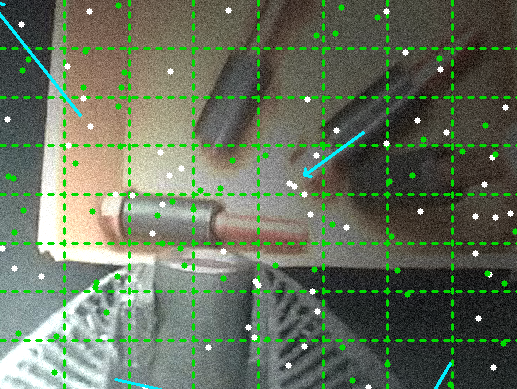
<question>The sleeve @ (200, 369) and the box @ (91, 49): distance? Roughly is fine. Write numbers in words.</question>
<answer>Fifteen centimetres</answer>
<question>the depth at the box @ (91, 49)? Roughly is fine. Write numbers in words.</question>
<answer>Twenty-three centimetres</answer>
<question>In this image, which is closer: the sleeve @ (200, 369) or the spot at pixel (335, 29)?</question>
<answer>The sleeve @ (200, 369)</answer>
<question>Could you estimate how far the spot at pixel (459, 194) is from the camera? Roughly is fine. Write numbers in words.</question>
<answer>Nineteen centimetres</answer>
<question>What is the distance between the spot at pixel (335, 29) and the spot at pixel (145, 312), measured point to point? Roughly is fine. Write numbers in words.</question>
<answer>Fifteen centimetres</answer>
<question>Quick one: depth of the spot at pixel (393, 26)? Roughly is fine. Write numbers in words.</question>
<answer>Twenty-two centimetres</answer>
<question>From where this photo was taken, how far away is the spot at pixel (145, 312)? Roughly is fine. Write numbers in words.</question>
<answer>Twelve centimetres</answer>
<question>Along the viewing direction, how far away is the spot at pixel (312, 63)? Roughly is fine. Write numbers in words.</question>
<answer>Twenty-three centimetres</answer>
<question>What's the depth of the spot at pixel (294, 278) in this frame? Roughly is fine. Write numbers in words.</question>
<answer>Twenty-three centimetres</answer>
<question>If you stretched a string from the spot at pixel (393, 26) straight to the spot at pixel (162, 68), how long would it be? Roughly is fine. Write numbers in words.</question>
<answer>Nine centimetres</answer>
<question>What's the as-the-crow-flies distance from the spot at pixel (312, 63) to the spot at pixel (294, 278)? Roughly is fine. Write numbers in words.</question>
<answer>Eight centimetres</answer>
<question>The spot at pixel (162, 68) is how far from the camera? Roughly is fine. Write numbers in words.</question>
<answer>Twenty-five centimetres</answer>
